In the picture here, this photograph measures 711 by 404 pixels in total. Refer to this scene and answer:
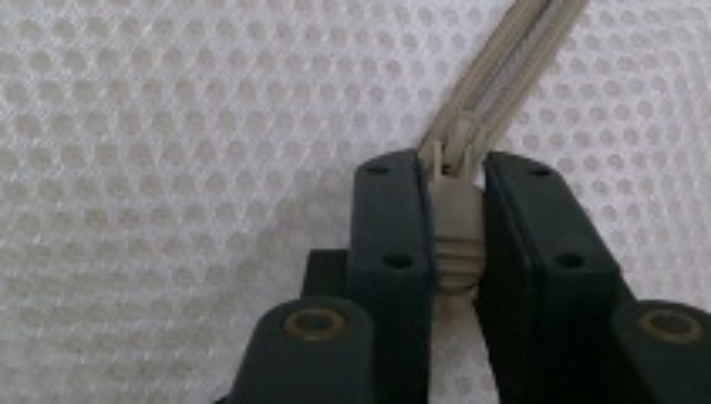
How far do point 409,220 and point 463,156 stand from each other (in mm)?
23

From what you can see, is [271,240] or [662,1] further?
[662,1]

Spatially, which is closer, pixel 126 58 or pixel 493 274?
pixel 493 274

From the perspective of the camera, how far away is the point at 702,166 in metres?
0.126

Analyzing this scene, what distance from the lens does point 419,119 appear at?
0.105m

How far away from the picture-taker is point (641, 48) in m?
0.127

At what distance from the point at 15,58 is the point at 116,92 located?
15 mm

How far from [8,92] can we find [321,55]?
0.046m

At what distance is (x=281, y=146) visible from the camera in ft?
0.334

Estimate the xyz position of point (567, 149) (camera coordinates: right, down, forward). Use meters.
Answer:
(0.033, -0.008, 0.112)

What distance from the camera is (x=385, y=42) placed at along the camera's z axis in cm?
10.6

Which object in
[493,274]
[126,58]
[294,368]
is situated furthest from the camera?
[126,58]

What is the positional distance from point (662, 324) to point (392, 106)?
49mm

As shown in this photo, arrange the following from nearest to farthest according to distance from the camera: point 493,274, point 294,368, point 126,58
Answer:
point 294,368 → point 493,274 → point 126,58

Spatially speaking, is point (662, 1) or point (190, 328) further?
point (662, 1)

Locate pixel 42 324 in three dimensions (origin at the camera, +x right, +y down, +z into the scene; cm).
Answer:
(-4.5, 1.8, 10.8)

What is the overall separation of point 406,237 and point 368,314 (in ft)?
0.038

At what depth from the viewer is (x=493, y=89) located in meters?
0.108

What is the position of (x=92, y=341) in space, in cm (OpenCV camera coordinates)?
(-3.7, 2.0, 10.6)

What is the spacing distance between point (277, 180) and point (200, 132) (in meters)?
0.017

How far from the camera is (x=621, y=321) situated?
7.1cm

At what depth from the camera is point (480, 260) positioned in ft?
0.316

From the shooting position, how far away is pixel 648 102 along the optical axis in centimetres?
12.5
